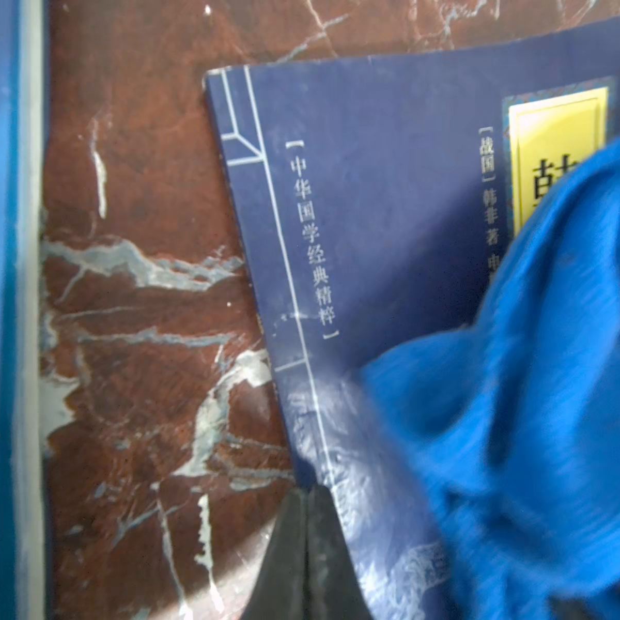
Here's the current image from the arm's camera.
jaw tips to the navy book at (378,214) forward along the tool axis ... 39 millimeters.
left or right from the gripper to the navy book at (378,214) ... Right.
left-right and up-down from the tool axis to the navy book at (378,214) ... 21 millimeters right, then 65 millimeters up.
